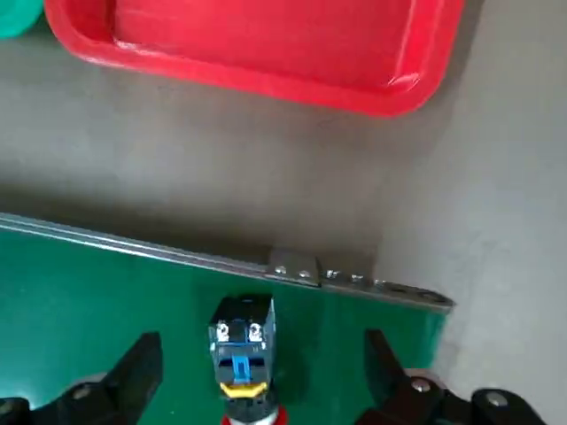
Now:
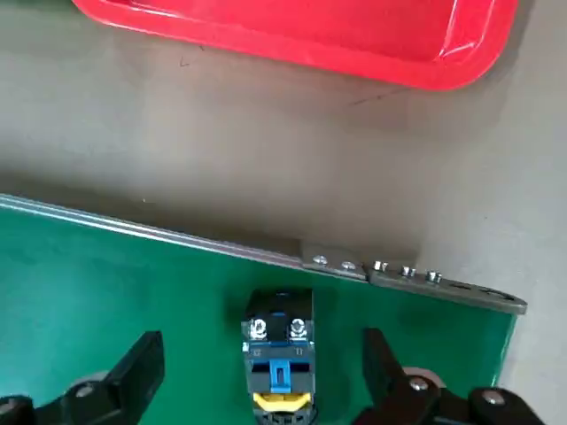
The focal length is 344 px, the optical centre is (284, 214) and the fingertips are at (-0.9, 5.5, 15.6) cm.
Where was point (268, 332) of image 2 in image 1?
[230, 334]
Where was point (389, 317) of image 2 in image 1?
[338, 317]
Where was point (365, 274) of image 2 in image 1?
[318, 282]
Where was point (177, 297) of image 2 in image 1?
[159, 302]
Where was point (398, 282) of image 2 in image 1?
[343, 288]
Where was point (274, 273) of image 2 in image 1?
[241, 281]
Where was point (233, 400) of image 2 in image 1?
[207, 387]
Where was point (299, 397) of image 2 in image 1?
[256, 385]
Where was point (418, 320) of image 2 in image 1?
[361, 319]
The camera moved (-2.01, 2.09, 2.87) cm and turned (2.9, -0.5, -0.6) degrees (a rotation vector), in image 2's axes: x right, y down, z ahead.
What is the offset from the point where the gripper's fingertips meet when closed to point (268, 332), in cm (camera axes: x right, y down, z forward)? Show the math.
Same point in image 1: (230, 334)
Lens distortion: small
Without the rotation = (230, 334) rotated by (-2.9, 0.5, 0.6) degrees = (231, 353)
Parallax in x = 231 - 268 = -37 px
Pixels from centre = 231 - 284 = -53 px
Depth = (focal length * move right - pixels from centre * move ahead) / parallax = (344 * (-2.01) - (-53) * 2.87) / (-37) = (-691.44 - (-152.11)) / (-37) = -539.33 / (-37) = 14.6 cm
Right of the camera = (x - centre x) * depth / focal length = (268 - 284) * 14.6 / 344 = -0.7 cm
Down from the camera = (y - centre y) * depth / focal length = (332 - 214) * 14.6 / 344 = 5.0 cm
Offset = (right, down, depth) - fingertips = (-0.7, 5.0, 14.6) - (-0.9, 5.5, 15.6) = (0.2, -0.5, -1.0) cm
Is that point where the fingertips would close? yes
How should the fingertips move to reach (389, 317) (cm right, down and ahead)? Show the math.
Same point in image 1: (338, 317)
Lens distortion: small
Without the rotation = (338, 317) rotated by (-2.9, 0.5, 0.6) degrees = (341, 337)
Parallax in x = 341 - 389 = -48 px
Pixels from centre = 341 - 284 = 57 px
Depth = (focal length * move right - pixels from centre * move ahead) / parallax = (344 * (-2.01) - 57 * 2.87) / (-48) = (-691.44 - 163.59) / (-48) = -855.03 / (-48) = 17.8 cm
Right of the camera = (x - centre x) * depth / focal length = (389 - 284) * 17.8 / 344 = 5.4 cm
Down from the camera = (y - centre y) * depth / focal length = (317 - 214) * 17.8 / 344 = 5.3 cm
Offset = (right, down, depth) - fingertips = (5.4, 5.3, 17.8) - (-0.9, 5.5, 15.6) = (6.3, -0.2, 2.2) cm
Is that point where the fingertips would close? no
